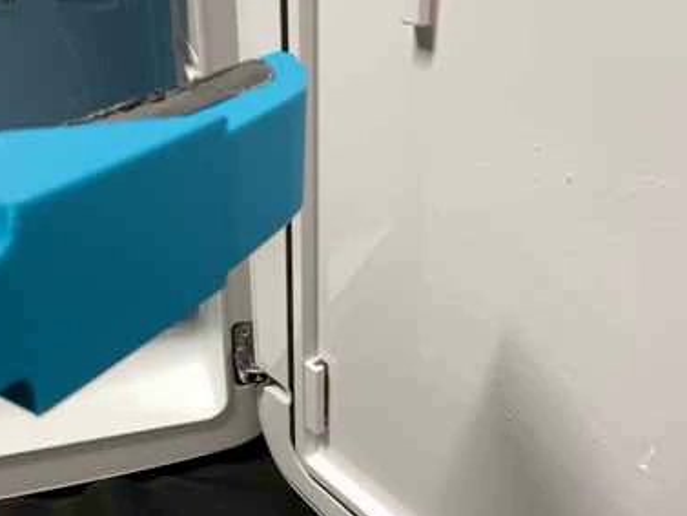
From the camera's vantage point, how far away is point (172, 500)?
367 millimetres

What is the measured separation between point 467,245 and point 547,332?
0.03 meters

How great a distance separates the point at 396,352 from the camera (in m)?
0.28

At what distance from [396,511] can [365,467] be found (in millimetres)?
20

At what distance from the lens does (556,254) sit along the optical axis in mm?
216

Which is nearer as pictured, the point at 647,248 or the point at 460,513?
the point at 647,248

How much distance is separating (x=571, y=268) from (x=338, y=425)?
0.14 metres

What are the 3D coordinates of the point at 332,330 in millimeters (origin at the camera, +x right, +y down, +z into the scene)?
(-4, 28, 309)

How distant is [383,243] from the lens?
0.881 feet

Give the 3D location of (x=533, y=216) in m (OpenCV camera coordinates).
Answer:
(0.050, -0.011, 0.218)

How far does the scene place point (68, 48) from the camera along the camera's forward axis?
47.1 cm

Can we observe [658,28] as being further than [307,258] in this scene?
No

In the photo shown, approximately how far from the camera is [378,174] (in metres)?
0.26

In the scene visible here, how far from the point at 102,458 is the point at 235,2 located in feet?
0.71

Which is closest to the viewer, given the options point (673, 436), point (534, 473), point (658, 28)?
point (658, 28)

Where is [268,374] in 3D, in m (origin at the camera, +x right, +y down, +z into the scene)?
(-0.033, 0.051, 0.347)

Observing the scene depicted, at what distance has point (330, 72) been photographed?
0.857 ft

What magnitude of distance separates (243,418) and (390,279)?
0.14 m

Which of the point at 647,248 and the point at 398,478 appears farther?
the point at 398,478

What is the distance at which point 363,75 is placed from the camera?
0.822ft

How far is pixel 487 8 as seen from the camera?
208mm

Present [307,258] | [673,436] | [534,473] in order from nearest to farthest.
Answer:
[673,436]
[534,473]
[307,258]

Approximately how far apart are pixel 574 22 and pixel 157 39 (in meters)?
0.35
